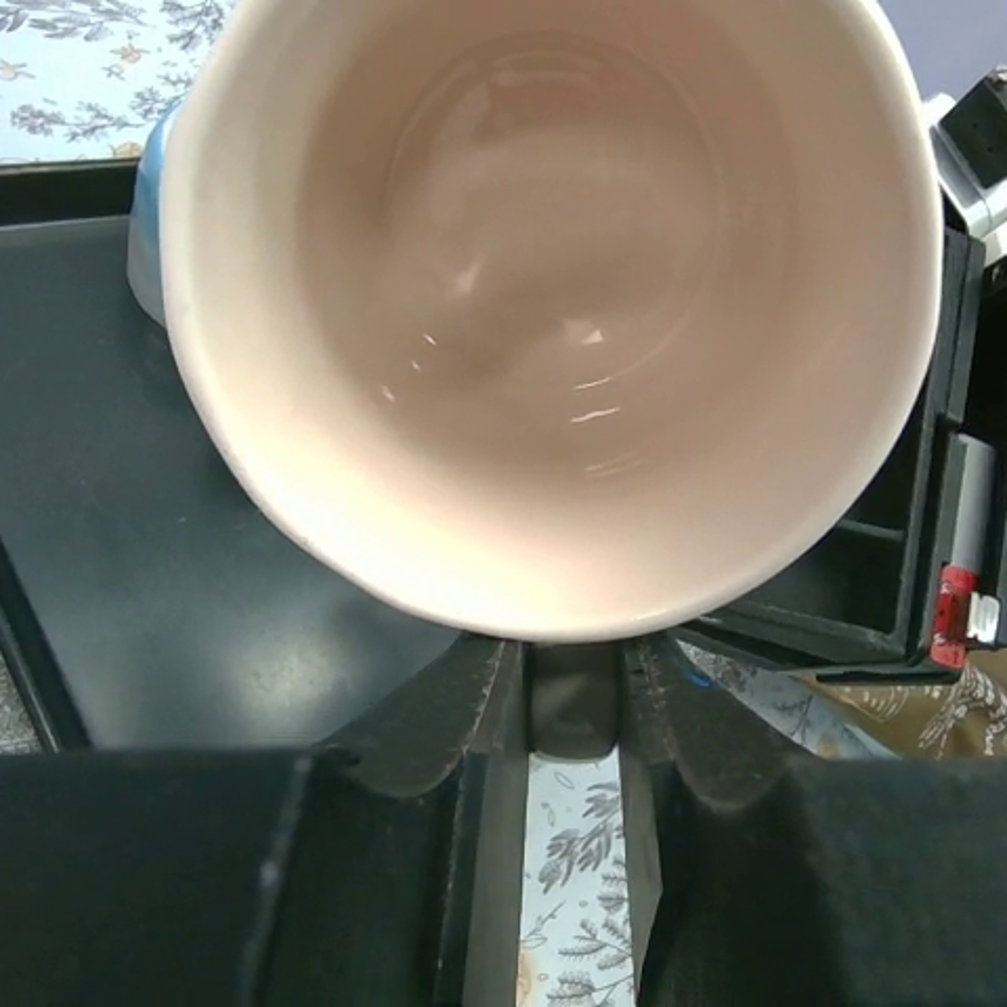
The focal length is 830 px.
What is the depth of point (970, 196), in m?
0.212
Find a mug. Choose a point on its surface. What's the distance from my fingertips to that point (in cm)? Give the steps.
Where the fingertips would meet: pixel (576, 610), depth ≈ 14.9 cm
Mug: pixel (554, 288), depth ≈ 14.7 cm
Forward = object depth − fingertip depth = 14.7 − 14.9 = -0.2 cm
Right of the fingertips ≈ -0.4 cm
Down from the fingertips ≈ -5.8 cm
Straight-line distance = √(forward² + right² + down²) = √((-0.2)² + (-0.4)² + (-5.8)²) = 5.8 cm
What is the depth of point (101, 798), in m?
0.033
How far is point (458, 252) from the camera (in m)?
0.143
